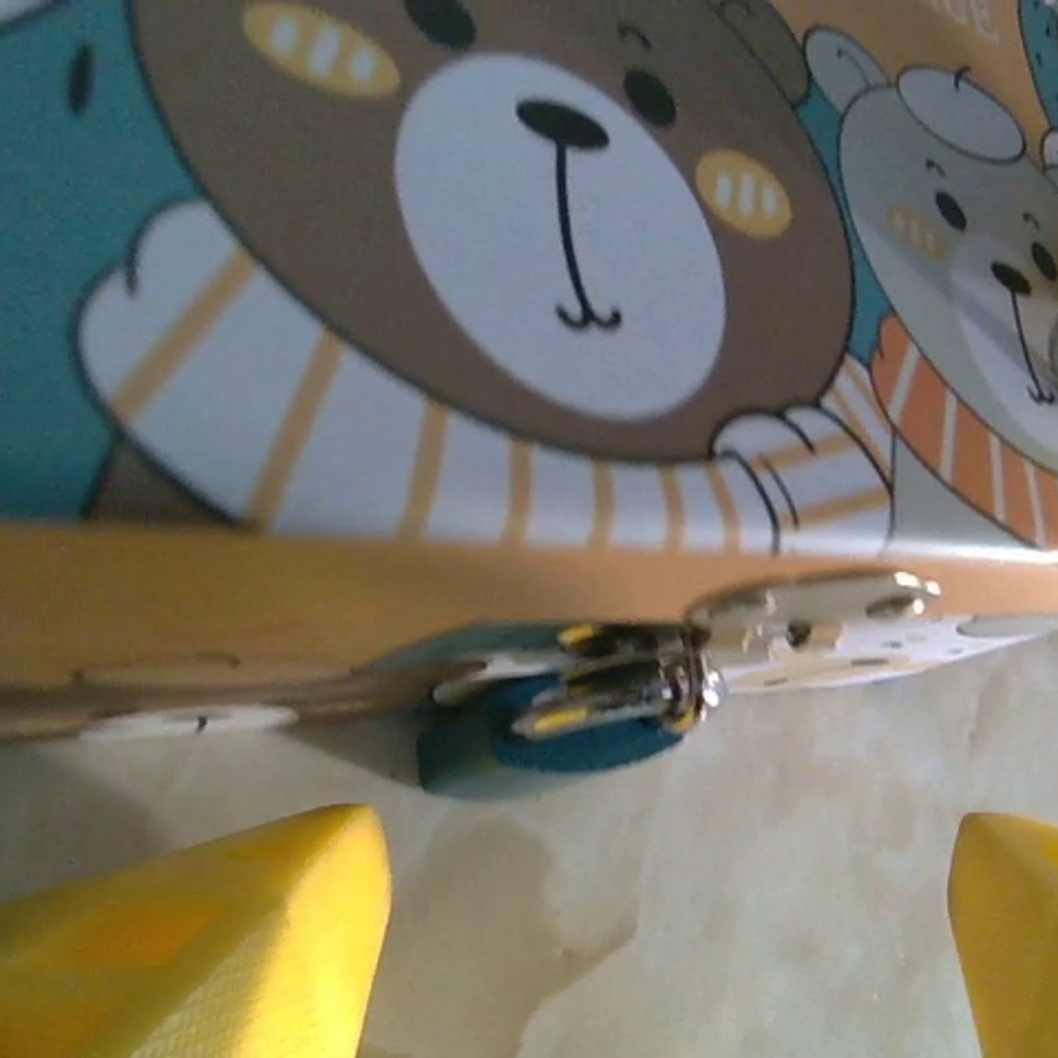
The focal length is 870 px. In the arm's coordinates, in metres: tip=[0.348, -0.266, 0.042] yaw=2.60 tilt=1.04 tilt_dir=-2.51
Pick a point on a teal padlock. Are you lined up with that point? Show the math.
Teal padlock: at (551, 716)
Spot straight below the gripper: (557, 874)
Offset right in the picture ≈ -0.017 m
Offset up in the picture ≈ 0.012 m
Picture right, in the arm's axes = (cos(yaw), sin(yaw)) = (cos(2.60), sin(2.60)) = (-0.857, 0.516)
Picture up, in the arm's axes = (-sin(yaw), cos(yaw)) = (-0.516, -0.857)
Move = offset right × picture right + offset up × picture up = -0.017 × (-0.857, 0.516) + 0.012 × (-0.516, -0.857) = (0.008, -0.019) m
Goal = tip + move = (0.348, -0.266) + (0.008, -0.019) = (0.356, -0.285) m
Distance to move = √(0.008² + (-0.019)²) = 0.021 m
Lined up (within 0.02 m)? 0.021 ≥ 0.02, so no
